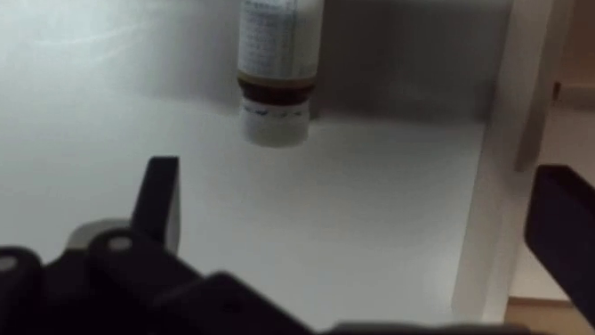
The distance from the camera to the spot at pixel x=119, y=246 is 11.3 cm.
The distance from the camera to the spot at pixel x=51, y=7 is 19.4 cm.
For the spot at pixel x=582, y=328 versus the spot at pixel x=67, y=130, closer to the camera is the spot at pixel x=67, y=130.
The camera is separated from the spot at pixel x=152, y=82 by 20.7 cm.
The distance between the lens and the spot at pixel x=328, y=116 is 21.7 cm.
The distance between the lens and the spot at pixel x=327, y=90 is 21.3 cm.
